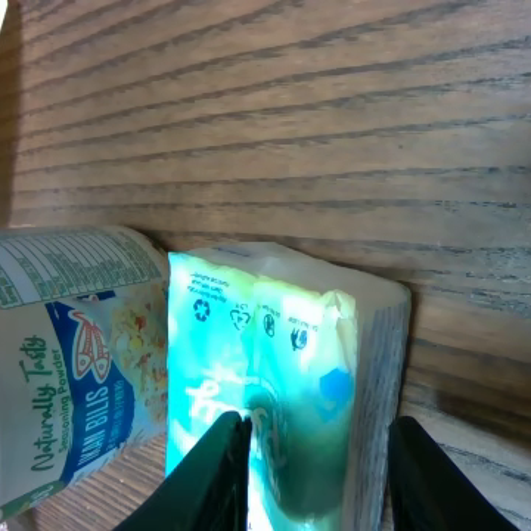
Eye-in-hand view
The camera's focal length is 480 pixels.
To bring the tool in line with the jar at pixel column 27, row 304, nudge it left.
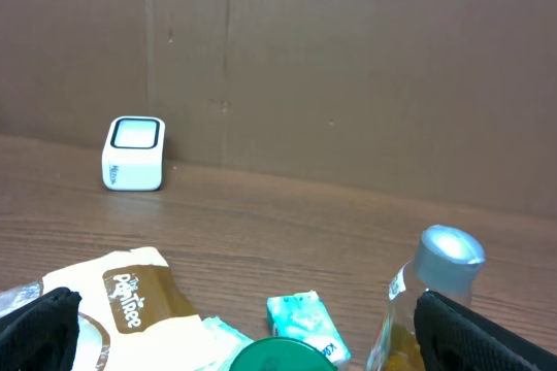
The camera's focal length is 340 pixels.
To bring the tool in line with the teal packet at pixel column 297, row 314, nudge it right.
